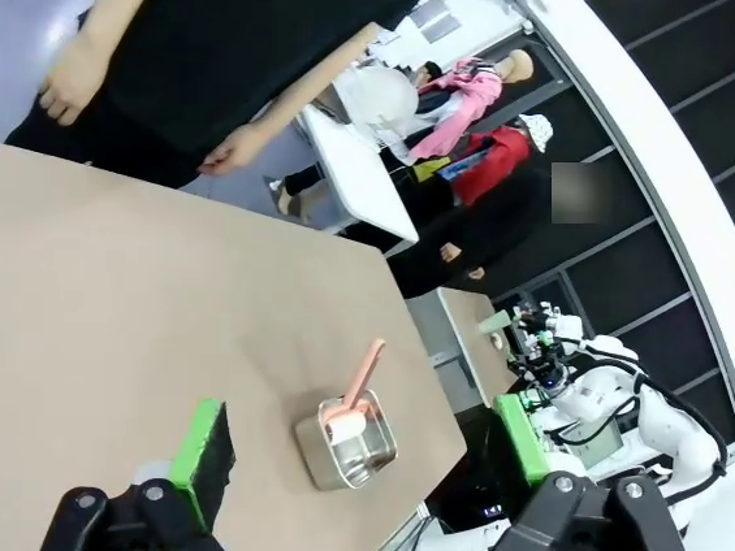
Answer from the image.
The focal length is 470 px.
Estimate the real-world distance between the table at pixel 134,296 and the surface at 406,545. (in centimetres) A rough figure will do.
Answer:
83
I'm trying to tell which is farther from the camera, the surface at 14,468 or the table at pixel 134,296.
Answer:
table at pixel 134,296
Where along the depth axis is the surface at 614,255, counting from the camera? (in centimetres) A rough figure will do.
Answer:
358
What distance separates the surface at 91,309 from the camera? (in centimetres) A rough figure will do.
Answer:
42
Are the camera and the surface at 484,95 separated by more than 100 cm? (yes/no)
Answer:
yes
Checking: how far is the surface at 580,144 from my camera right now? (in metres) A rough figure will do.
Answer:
3.71
